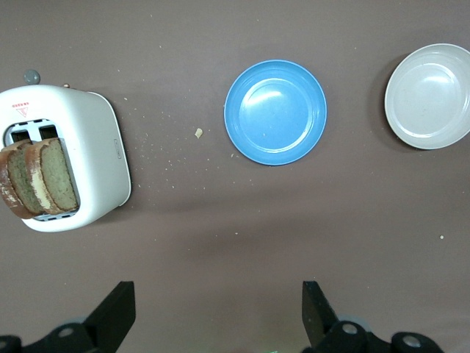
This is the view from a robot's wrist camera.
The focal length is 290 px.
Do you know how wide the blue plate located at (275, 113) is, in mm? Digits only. 199
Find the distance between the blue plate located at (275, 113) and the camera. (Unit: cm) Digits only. 56.4
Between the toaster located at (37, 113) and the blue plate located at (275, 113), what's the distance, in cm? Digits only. 39.8
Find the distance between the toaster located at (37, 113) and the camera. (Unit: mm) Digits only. 408
